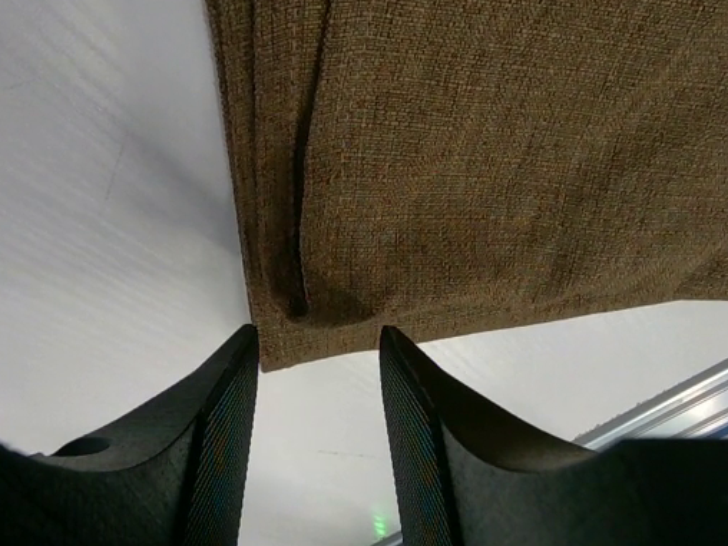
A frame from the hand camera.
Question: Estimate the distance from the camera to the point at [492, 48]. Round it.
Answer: ~5 inches

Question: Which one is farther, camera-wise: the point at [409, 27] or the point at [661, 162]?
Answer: the point at [661, 162]

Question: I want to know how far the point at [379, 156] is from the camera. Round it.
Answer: ~5 inches

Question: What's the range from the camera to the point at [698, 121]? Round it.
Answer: ~6 inches

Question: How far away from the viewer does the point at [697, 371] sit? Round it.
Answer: ~11 inches

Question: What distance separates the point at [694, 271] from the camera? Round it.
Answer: ~8 inches

